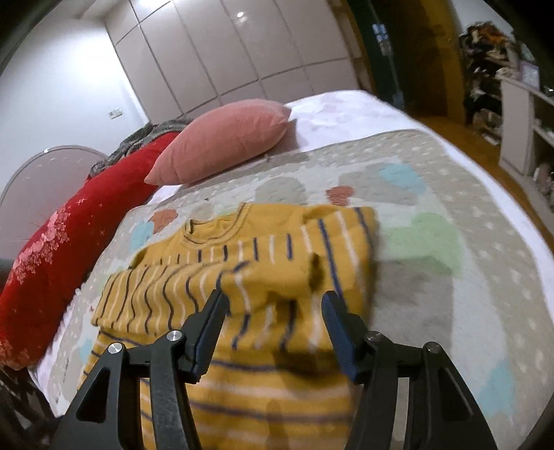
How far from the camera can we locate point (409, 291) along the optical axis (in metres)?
0.15

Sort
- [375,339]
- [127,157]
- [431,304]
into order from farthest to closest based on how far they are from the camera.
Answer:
1. [127,157]
2. [431,304]
3. [375,339]

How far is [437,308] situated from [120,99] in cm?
245.4

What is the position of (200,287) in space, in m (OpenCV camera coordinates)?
(-0.067, 0.045, 0.184)

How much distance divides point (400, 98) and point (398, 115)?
2.42m

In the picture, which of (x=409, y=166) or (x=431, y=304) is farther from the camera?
(x=409, y=166)

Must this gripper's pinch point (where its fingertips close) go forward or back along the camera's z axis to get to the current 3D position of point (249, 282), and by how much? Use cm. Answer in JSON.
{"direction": "forward", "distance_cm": 4.0}

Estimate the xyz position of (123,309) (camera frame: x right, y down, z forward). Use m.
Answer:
(-0.208, 0.099, 0.229)

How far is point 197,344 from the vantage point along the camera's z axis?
0.07 m

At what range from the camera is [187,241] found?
0.32 m

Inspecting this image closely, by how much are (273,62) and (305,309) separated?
1.94 meters

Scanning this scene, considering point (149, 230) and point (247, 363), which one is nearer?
point (247, 363)

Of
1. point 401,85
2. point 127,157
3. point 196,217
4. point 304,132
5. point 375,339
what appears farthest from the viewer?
point 401,85

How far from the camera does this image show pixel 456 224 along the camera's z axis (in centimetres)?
16.7

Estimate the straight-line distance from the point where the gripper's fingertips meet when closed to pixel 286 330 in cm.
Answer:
3.7

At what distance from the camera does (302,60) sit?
4.289ft

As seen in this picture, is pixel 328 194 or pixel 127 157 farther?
pixel 127 157

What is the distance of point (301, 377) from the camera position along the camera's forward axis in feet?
0.41

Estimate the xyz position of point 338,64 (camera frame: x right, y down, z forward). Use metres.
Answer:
(0.551, -1.461, 1.294)

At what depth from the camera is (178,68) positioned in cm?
135.2

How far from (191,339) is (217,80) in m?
2.06

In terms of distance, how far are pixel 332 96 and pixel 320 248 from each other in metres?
0.93

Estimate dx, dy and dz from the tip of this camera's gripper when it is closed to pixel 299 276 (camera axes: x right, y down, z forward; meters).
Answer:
(0.019, -0.006, 0.036)

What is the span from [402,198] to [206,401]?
29.4 cm

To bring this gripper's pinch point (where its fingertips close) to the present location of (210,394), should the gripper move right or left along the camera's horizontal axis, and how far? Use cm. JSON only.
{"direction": "left", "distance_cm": 5.0}

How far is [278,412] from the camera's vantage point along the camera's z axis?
4.29 inches

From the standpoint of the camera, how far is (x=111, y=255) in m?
0.43
